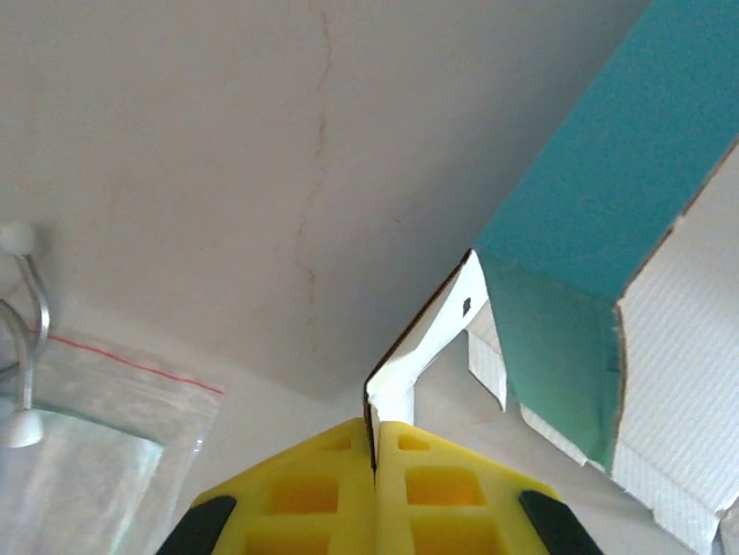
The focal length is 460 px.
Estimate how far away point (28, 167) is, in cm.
18.0
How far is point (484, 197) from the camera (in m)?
0.20
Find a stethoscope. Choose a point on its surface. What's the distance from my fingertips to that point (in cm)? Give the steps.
Where the fingertips would meet: at (377, 446), depth ≈ 9.4 cm
Stethoscope: at (21, 430), depth ≈ 16.4 cm
Forward = object depth - fingertip depth = 16.4 - 9.4 = 7.0 cm
Right of the fingertips ≈ -12.9 cm
Down from the fingertips ≈ 2.1 cm
Straight-line distance = √(forward² + right² + down²) = √(7.0² + (-12.9)² + 2.1²) = 14.8 cm
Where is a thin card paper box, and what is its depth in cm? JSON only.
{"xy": [652, 355], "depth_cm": 20.3}
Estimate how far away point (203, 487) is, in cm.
19.0
